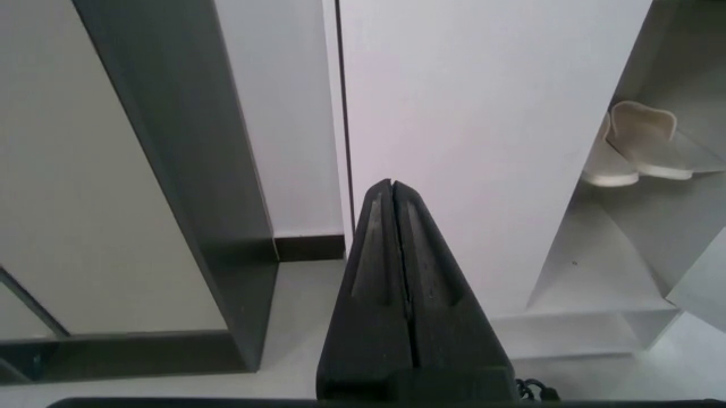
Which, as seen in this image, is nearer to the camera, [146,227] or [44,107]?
[44,107]

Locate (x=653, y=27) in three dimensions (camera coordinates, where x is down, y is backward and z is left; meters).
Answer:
(-0.300, -0.615, -0.484)

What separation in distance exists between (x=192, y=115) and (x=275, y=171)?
0.304 meters

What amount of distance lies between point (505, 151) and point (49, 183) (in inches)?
20.47

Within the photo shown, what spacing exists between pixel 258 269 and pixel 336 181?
24.5cm

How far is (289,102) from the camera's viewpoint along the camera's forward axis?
2.291 ft

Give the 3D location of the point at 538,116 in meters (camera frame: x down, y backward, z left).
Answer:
(-0.099, -0.398, -0.188)

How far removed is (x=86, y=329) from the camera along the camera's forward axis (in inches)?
24.47

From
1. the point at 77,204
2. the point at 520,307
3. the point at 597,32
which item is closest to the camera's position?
the point at 597,32

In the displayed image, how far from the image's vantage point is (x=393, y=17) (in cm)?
33.2

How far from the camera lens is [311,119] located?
721 mm

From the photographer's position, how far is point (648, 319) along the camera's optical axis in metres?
0.691

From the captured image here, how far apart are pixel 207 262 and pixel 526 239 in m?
0.446

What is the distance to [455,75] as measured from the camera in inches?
14.43

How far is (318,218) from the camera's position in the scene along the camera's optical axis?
0.884 m

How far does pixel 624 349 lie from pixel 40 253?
0.980 m

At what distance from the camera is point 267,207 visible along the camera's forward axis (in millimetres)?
860

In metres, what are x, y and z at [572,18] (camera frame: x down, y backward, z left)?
(-0.173, -0.337, -0.191)

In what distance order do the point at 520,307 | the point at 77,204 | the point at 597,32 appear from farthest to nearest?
the point at 520,307 → the point at 77,204 → the point at 597,32

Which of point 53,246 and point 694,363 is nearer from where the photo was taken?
point 53,246

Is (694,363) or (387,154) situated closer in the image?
(387,154)

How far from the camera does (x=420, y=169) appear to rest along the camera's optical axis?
1.433 feet

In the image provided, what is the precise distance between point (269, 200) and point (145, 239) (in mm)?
365
